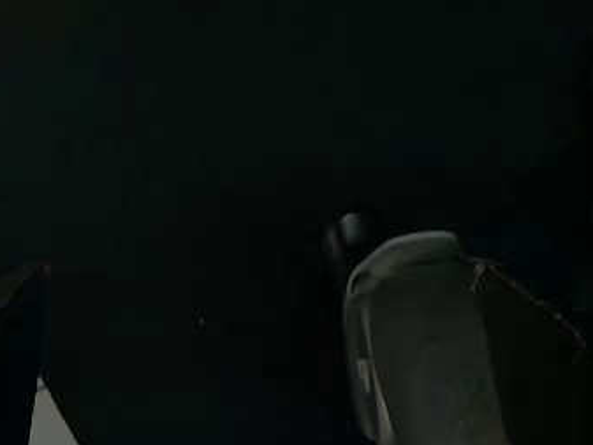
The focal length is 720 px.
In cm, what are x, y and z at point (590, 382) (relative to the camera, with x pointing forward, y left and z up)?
(8.2, -3.2, -1.8)

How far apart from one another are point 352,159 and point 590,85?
0.662 feet

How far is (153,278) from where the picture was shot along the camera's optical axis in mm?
622

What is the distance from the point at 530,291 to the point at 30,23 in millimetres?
567

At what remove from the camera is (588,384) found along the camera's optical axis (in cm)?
8.2

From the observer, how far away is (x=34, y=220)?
0.61 meters

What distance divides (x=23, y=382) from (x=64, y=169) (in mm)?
540

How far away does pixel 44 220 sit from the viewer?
607mm

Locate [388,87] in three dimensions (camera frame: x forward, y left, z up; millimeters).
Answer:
(609, -75, 113)

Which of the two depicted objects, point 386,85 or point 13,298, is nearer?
point 13,298

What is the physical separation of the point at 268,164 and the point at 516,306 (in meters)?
0.52

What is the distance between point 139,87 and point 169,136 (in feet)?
0.16

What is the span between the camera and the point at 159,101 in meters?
0.59

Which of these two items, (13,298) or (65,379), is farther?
(65,379)

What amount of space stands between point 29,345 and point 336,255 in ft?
1.70

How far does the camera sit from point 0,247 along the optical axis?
608 millimetres

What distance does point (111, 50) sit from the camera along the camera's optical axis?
0.58 m

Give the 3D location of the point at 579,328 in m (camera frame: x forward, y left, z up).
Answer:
(0.088, -0.033, -0.012)

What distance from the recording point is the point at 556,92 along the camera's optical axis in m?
0.61

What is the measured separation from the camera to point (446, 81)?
2.005 feet
